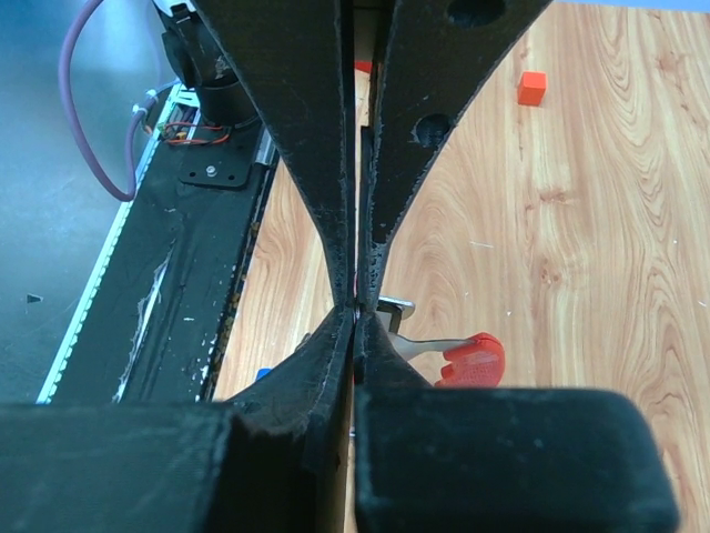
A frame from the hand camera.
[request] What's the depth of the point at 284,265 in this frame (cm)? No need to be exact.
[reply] about 44 cm
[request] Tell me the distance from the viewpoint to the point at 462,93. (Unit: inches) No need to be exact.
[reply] about 3 in
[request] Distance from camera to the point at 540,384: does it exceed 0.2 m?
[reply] yes
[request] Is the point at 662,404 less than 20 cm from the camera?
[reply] no
